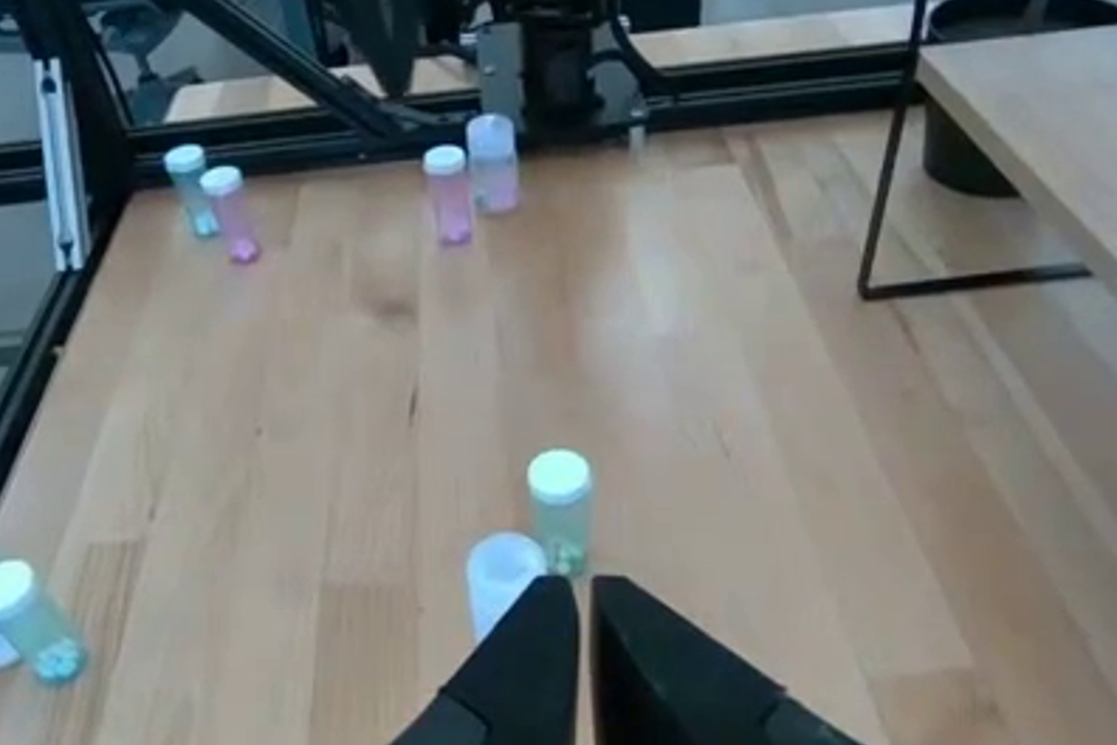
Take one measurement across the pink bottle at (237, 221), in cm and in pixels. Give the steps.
Real span: about 6.8 cm
Opposite edges: (215, 167), (253, 259)
Apparent span = sqrt((253 - 215)^2 + (259 - 167)^2) = 100 px
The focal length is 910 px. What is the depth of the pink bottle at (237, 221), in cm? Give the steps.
Depth = focal length * real span / apparent span = 910 * 6.8 / 100 = 61.9 cm
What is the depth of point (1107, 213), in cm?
34.2
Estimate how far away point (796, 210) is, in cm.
62.9
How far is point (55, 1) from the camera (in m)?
0.696
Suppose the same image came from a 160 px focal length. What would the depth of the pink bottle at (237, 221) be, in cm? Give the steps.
Depth = focal length * real span / apparent span = 160 * 6.8 / 100 = 10.9 cm
